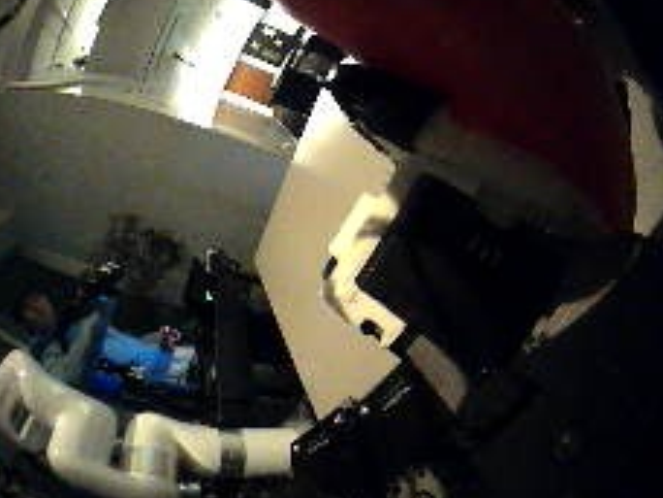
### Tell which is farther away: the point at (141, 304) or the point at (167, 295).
the point at (167, 295)

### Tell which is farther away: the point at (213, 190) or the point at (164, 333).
the point at (213, 190)

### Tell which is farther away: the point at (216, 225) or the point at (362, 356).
the point at (216, 225)

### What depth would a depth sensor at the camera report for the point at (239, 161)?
162 cm

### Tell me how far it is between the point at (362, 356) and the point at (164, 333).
100 cm

